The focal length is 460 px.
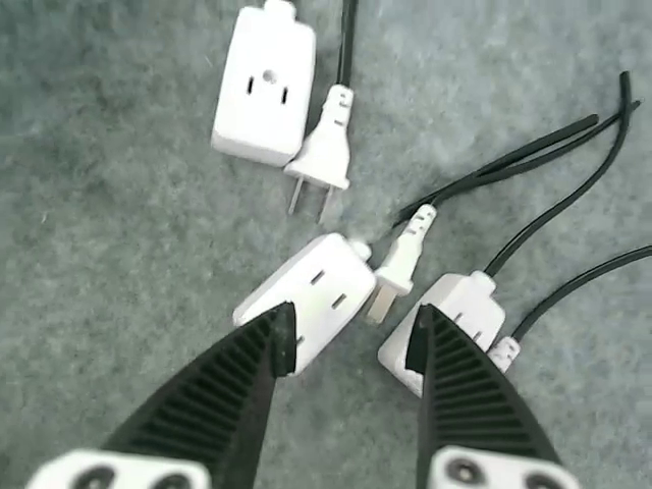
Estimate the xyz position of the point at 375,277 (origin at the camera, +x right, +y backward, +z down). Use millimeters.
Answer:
(14, -172, 12)

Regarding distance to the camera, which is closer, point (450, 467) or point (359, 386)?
point (450, 467)

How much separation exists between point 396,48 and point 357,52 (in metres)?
0.018

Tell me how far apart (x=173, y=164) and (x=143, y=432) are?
10.8 centimetres

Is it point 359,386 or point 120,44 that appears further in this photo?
point 359,386

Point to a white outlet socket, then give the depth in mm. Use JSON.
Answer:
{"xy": [307, 295], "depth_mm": 161}

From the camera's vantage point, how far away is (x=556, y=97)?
0.696 ft

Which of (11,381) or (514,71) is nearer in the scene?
(11,381)

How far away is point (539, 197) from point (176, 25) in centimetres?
16.7

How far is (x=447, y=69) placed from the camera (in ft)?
0.644

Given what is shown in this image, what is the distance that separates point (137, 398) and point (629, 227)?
23.2cm

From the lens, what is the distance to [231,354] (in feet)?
0.341

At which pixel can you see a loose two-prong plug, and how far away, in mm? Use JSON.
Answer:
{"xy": [395, 266], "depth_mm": 174}

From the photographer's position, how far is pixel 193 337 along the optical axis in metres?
0.170

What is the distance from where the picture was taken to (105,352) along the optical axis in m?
0.162

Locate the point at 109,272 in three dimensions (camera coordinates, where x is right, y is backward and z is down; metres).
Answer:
(-0.080, -0.162, 0.010)

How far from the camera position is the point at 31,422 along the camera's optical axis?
0.157 m

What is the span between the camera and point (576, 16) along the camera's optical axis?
21.5cm

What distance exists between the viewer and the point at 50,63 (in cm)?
15.6
